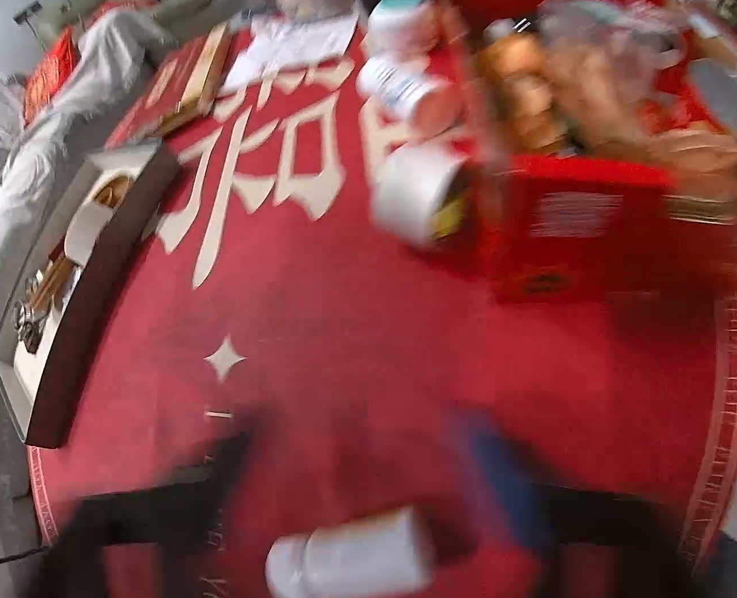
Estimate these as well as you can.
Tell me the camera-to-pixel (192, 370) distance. 0.19 m
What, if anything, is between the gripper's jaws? A white bottle
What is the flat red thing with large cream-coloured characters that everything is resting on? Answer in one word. Tablecloth
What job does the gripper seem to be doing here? It seems to be picking up or placing items while tidying a cluttered table.
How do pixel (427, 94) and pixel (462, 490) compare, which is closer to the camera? pixel (462, 490)
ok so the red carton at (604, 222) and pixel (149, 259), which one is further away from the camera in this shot pixel (149, 259)
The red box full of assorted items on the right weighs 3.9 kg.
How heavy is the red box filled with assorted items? The red box weighs 3.9 kg.
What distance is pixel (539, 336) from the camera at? 0.15 m
